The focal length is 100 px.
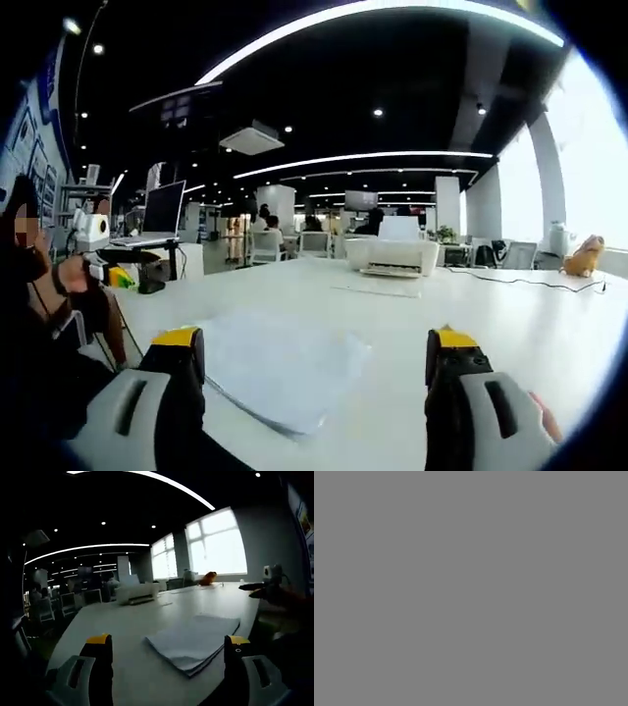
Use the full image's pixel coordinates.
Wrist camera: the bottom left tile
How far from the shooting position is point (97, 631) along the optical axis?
1.137ft

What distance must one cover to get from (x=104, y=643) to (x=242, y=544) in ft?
8.662

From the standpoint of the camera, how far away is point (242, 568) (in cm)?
182.5

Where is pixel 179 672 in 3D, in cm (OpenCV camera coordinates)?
(2.9, 17.0, 15.6)

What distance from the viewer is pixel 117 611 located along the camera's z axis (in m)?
0.642

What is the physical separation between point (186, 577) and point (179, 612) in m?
2.203

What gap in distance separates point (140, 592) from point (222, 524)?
101.47 inches

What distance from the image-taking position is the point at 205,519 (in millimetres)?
2318

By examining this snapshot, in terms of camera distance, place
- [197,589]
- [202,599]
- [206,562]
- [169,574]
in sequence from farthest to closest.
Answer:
[169,574], [206,562], [197,589], [202,599]

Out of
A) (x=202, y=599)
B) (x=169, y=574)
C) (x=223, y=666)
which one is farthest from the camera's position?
(x=169, y=574)

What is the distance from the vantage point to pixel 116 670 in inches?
6.14

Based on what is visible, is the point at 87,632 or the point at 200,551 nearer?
the point at 87,632

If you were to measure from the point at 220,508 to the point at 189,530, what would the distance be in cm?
132.2

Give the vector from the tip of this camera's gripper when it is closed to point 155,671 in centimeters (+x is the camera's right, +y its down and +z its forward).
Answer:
(-1.9, 12.3, 4.1)

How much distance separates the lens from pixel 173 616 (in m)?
0.488

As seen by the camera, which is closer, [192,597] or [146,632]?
[146,632]

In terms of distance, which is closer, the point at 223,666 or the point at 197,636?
the point at 223,666

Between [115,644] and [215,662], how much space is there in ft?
0.946

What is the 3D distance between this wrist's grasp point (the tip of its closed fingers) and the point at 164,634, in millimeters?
226

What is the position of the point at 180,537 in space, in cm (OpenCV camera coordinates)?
(51.9, -173.5, 318.5)

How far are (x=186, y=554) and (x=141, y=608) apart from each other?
2.862 m

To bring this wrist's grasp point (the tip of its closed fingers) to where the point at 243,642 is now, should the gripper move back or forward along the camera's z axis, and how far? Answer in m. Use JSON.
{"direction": "back", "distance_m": 0.052}

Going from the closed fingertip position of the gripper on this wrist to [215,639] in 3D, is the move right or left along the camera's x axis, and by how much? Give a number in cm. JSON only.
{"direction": "right", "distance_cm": 14.6}

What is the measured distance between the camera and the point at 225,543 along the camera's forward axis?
2039 mm

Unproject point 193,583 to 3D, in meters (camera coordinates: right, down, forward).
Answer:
(0.710, -0.143, 2.558)

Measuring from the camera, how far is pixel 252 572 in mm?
1622

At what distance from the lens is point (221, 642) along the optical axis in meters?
0.230
